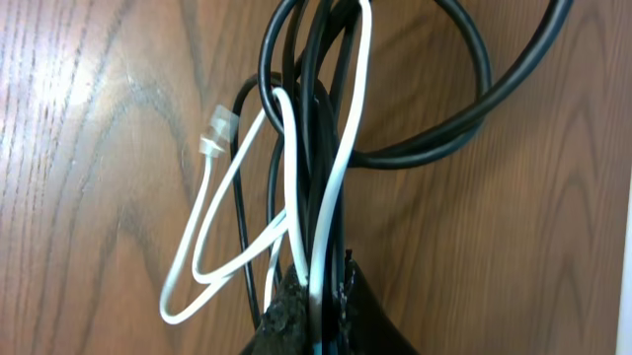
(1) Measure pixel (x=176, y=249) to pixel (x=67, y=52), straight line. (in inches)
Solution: As the crow flies, pixel (x=176, y=249) to pixel (x=67, y=52) is 6.4 inches.
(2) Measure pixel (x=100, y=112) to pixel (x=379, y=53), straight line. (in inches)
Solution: As the crow flies, pixel (x=100, y=112) to pixel (x=379, y=53) is 9.3 inches.
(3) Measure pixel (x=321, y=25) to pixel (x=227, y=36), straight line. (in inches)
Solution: As the crow flies, pixel (x=321, y=25) to pixel (x=227, y=36) is 7.4 inches.
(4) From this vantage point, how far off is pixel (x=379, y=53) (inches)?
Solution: The image puts pixel (x=379, y=53) at a depth of 11.8 inches.
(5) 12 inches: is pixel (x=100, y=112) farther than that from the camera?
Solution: No
